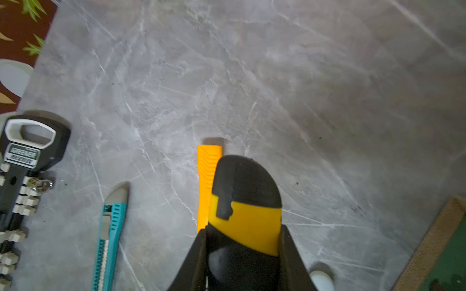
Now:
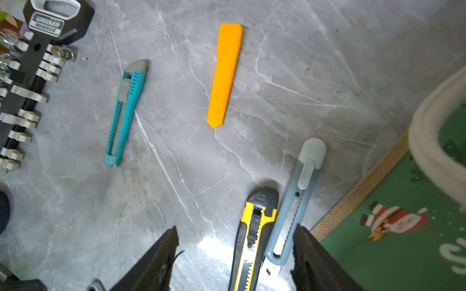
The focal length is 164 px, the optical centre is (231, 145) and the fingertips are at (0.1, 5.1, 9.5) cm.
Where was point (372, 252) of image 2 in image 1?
out of view
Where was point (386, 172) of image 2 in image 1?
out of view
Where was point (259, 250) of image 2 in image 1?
out of view
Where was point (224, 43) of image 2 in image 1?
[204, 166]
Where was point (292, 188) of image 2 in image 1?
out of view
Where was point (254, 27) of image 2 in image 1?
[234, 140]
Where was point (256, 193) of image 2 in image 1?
out of view
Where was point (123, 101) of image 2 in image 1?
[105, 239]
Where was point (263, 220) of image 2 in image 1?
out of view
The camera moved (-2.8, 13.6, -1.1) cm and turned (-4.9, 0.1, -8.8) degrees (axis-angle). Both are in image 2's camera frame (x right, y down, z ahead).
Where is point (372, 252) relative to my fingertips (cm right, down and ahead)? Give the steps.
Match in image 1: out of view, so can't triangulate
Depth by eye ≈ 13.4 cm
Right of the camera ≈ 11.6 cm
Down from the camera ≈ 8.2 cm
From the fingertips = (right, down, depth) - fingertips = (11.6, 8.2, 13.4) - (0.1, 5.1, 9.5) = (11.5, 3.1, 3.9) cm
Between the fingers? no
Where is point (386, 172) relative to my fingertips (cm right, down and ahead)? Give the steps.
Match in image 1: out of view, so can't triangulate
Depth by eye ≈ 18.9 cm
Right of the camera = (x - centre x) × depth / focal length = (386 - 231) × 18.9 / 164 = 17.9 cm
Down from the camera = (y - centre y) × depth / focal length = (172 - 145) × 18.9 / 164 = 3.1 cm
From the fingertips = (right, down, depth) - fingertips = (17.9, 3.1, 18.9) - (0.1, 5.1, 9.5) = (17.8, -2.0, 9.4) cm
Between the fingers? no
